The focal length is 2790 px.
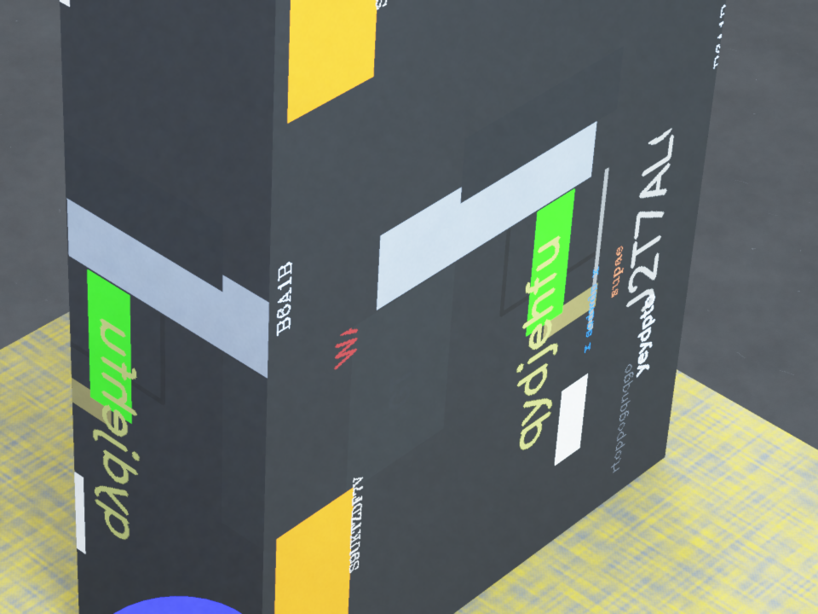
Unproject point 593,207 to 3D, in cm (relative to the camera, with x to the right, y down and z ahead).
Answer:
(4.2, -2.3, 63.2)

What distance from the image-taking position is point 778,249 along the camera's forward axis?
227.4 cm

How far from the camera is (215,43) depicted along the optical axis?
1.726 feet

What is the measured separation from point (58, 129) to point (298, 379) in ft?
5.98

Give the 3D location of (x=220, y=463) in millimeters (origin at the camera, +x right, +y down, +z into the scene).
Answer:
(-40, 33, 586)

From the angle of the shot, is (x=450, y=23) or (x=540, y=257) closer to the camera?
(x=450, y=23)

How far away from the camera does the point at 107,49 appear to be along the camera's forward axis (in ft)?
1.81

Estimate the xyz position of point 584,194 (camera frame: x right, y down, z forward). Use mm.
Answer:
(39, -25, 626)

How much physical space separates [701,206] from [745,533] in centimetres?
163.5

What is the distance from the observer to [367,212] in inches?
22.14

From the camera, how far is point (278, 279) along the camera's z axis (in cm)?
54.9

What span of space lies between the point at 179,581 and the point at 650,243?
0.14 metres

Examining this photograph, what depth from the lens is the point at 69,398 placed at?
0.73 metres

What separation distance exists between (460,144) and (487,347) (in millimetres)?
63

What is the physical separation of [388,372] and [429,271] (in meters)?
0.02

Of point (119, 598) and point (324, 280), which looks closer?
point (324, 280)

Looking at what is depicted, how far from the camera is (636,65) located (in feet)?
2.03

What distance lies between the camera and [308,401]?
0.58 metres

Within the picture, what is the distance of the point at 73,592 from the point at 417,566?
0.09 meters

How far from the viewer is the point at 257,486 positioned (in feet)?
1.90

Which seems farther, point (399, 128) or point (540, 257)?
point (540, 257)
